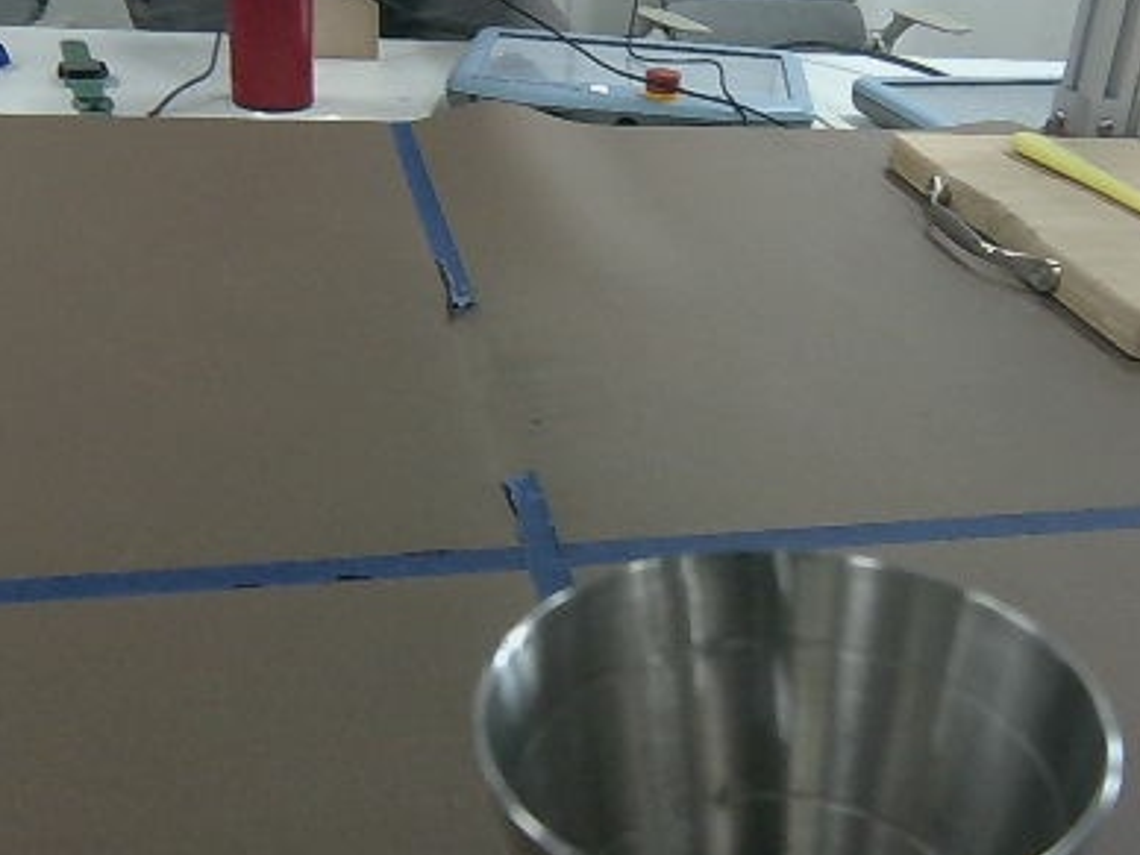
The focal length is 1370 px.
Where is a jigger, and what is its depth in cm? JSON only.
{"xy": [800, 788], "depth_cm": 17.9}
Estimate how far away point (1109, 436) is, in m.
0.429
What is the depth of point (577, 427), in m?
0.404
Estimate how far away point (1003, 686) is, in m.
0.168
